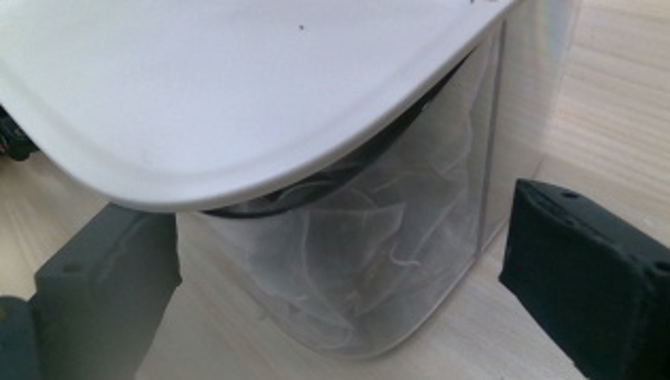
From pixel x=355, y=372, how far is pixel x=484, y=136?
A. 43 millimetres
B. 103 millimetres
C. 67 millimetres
B. 103 millimetres

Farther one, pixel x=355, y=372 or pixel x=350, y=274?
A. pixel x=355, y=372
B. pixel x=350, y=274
A. pixel x=355, y=372

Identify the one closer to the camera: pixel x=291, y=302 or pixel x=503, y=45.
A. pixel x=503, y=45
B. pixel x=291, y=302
A. pixel x=503, y=45

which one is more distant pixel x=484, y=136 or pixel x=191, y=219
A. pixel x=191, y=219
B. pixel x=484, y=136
A. pixel x=191, y=219

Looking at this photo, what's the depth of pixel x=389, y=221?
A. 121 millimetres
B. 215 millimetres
A. 121 millimetres

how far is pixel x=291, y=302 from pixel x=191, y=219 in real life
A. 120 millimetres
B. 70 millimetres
A. 120 millimetres

